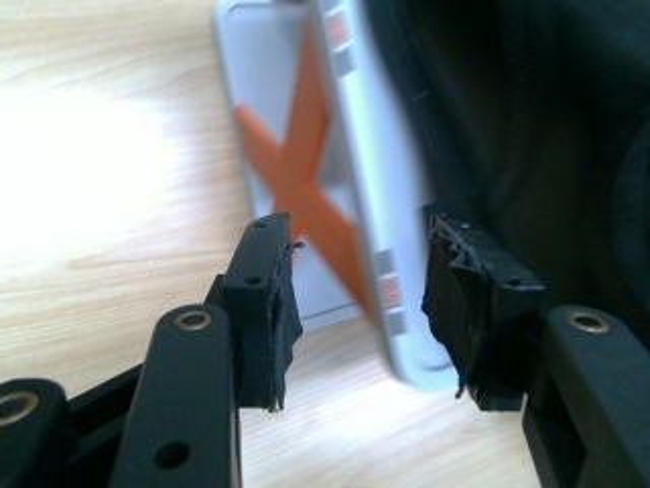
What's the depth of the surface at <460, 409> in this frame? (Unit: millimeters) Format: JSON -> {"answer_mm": 412}
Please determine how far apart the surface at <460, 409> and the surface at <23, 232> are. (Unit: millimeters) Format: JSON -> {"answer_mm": 382}
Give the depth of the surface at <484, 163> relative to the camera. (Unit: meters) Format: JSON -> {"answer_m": 0.17}
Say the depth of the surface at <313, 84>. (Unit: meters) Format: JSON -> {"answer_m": 0.20}
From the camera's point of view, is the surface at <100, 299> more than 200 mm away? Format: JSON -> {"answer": true}
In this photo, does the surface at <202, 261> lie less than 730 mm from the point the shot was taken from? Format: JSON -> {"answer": true}
